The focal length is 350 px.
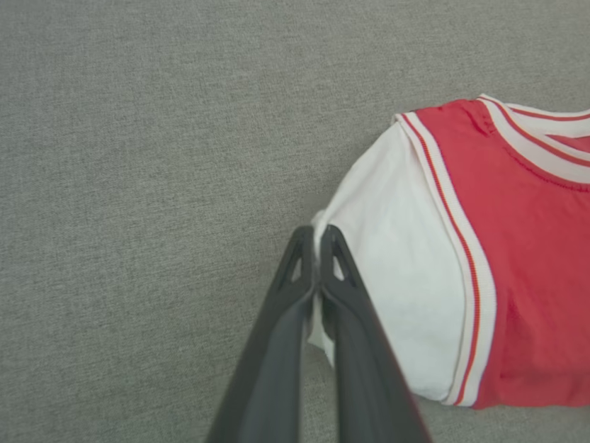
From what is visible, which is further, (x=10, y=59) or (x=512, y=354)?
(x=10, y=59)

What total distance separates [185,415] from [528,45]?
1.125ft

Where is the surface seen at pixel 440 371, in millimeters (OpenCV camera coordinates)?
(71, 73, 167)

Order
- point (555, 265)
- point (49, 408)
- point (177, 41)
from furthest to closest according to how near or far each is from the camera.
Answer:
1. point (177, 41)
2. point (555, 265)
3. point (49, 408)

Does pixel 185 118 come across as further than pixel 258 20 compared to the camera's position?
No

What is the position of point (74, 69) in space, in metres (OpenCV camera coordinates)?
(-0.134, -0.093, 0.207)

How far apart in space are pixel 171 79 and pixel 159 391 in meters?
0.17

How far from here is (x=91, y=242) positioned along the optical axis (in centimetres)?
18.0

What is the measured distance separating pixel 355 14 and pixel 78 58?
189 mm

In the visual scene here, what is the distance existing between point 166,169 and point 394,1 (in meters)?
0.21

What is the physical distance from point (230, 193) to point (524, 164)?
0.18 meters

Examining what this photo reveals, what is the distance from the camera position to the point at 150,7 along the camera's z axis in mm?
229

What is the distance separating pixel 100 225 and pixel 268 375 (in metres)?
0.16

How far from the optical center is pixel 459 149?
0.20 metres

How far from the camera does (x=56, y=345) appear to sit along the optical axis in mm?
167

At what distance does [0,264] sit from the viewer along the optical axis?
173 millimetres

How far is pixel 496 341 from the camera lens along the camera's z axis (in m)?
0.17

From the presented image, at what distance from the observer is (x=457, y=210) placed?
18.2 centimetres

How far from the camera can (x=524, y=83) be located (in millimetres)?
245

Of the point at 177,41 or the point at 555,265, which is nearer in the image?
the point at 555,265

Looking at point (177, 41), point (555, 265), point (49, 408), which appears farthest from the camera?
point (177, 41)

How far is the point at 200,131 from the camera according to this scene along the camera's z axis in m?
0.20

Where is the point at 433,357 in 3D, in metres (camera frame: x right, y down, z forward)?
(0.067, 0.066, 0.165)
